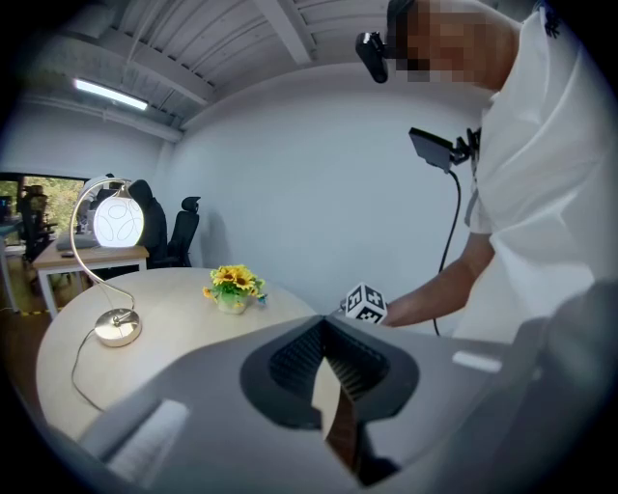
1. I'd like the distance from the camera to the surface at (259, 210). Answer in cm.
122.7 centimetres
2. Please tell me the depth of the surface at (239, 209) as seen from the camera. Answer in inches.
51.6 inches
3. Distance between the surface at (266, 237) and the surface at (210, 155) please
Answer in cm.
150.1 centimetres
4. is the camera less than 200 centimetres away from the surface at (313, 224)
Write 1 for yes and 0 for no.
1
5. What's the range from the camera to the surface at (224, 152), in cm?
140.6 centimetres
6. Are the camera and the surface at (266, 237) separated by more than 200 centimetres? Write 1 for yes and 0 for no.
0
